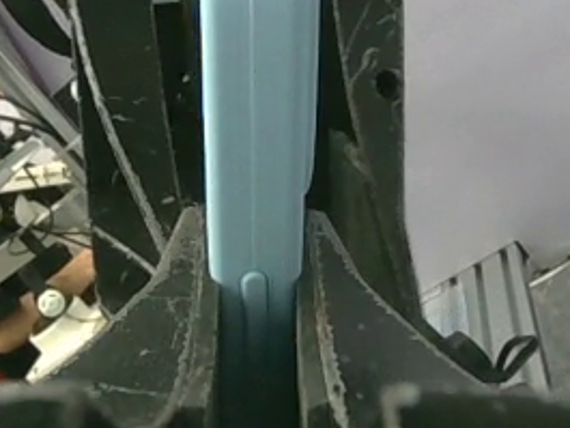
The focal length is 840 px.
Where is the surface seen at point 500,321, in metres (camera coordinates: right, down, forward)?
(0.191, 0.094, 0.765)

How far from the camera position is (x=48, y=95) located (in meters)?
0.855

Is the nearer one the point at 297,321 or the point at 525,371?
the point at 297,321

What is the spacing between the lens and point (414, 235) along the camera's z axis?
86.8cm

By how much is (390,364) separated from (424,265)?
2.659 feet

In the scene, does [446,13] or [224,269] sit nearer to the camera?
[224,269]

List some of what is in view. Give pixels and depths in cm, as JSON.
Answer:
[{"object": "phone", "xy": [250, 22], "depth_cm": 9.8}]

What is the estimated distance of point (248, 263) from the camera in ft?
0.361

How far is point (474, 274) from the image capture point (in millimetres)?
859

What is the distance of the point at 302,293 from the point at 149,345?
0.027m

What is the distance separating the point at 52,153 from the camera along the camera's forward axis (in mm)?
881

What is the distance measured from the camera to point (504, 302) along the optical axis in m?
0.786

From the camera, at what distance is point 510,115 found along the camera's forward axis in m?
0.791

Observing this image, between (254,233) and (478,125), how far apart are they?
723mm

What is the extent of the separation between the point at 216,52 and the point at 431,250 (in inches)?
31.10

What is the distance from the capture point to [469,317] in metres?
0.807

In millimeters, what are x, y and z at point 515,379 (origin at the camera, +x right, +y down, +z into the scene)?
(182, 129, 687)

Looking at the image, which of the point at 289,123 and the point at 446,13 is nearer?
the point at 289,123
